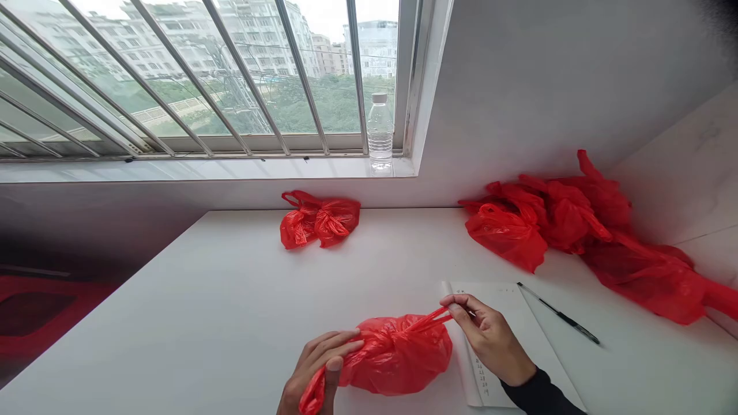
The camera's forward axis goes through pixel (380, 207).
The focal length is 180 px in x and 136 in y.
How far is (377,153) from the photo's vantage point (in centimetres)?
48.9

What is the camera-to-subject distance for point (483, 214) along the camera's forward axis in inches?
16.91

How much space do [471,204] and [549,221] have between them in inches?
7.61

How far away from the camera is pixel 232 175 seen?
68.7 cm

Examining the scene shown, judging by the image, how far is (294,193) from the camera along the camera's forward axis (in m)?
0.552

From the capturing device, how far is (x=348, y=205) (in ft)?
1.760

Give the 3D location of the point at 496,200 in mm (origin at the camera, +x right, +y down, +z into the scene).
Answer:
(336, -26, 527)

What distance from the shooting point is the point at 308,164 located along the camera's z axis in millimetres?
638

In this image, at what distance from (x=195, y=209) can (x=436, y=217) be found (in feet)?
2.807

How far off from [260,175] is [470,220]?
2.487ft

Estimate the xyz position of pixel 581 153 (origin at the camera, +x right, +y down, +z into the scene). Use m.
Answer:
(0.453, -0.160, 0.409)

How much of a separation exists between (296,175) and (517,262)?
74.8 centimetres

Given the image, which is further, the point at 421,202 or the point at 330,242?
the point at 421,202

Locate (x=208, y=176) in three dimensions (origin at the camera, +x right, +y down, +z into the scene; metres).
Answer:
(-0.659, -0.157, 0.695)

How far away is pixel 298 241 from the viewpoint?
0.453m

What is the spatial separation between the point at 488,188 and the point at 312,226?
1.783 ft

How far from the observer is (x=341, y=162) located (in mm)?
626

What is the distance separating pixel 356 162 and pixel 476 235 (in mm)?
483

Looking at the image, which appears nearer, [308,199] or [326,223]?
[326,223]

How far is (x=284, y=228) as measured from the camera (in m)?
0.486

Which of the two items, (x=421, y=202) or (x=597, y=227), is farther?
(x=421, y=202)
